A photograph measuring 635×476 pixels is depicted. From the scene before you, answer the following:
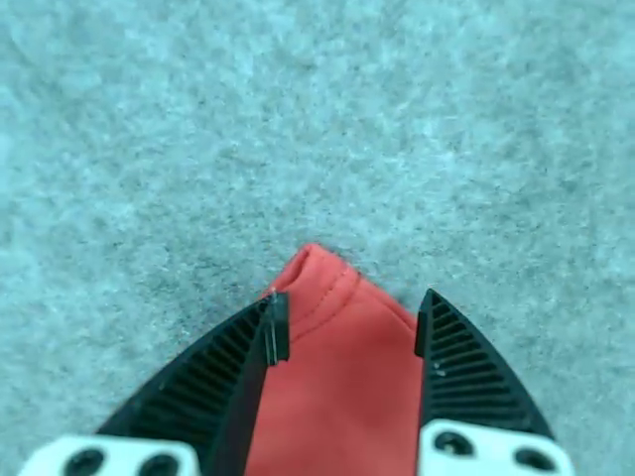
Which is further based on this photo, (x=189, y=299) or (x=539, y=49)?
(x=189, y=299)

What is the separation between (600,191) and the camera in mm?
129

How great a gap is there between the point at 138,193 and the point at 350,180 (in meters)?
0.057

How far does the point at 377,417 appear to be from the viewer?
14.3 centimetres

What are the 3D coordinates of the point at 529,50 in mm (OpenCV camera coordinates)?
(55, -46, 112)

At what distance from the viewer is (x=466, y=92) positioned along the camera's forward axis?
0.379ft

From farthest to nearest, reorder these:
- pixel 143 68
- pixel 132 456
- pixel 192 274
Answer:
pixel 192 274
pixel 143 68
pixel 132 456

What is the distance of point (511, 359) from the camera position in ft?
0.494

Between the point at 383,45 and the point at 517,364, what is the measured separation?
11.1 centimetres

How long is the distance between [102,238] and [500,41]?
11.5 cm

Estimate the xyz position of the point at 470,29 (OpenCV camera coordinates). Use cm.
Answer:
(3.9, -5.0, 11.0)

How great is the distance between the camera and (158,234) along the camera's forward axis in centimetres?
12.5

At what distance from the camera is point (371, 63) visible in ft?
0.366

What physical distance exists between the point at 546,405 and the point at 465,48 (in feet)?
0.410

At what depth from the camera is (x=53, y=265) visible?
0.127 m

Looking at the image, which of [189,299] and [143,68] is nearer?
[143,68]

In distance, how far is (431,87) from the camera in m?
0.115

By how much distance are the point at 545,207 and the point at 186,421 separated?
0.359 feet

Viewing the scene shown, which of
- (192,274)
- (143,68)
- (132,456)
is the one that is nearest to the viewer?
(132,456)

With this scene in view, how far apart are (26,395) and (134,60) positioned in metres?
0.110

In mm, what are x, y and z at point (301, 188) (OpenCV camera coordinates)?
(-2, -13, 123)

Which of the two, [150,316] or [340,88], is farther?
[150,316]

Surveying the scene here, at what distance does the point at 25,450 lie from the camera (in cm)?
15.3
